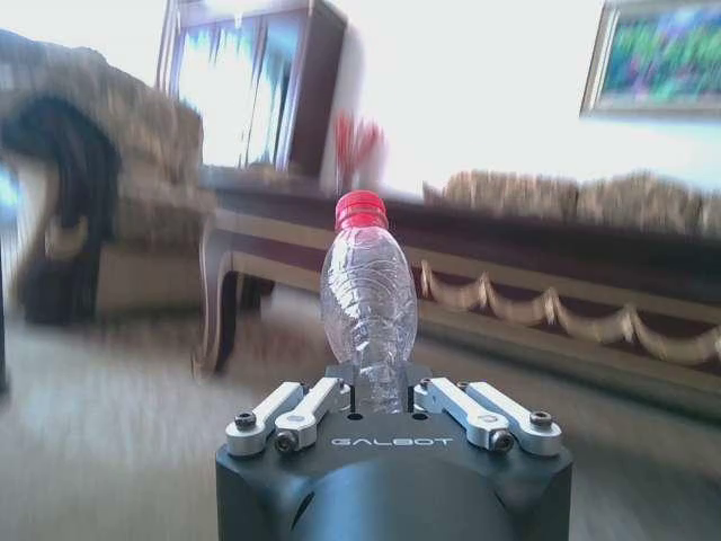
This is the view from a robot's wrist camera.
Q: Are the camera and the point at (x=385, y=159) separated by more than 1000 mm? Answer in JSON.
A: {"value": true}
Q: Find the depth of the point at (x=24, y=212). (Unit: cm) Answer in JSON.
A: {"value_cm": 117.0}
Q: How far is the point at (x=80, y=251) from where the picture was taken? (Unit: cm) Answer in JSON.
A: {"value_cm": 124.7}
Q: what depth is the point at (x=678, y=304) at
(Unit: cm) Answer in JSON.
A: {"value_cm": 62.1}
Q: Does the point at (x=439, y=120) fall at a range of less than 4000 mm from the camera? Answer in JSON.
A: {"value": true}
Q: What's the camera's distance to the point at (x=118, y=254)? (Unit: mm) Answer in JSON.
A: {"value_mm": 1351}
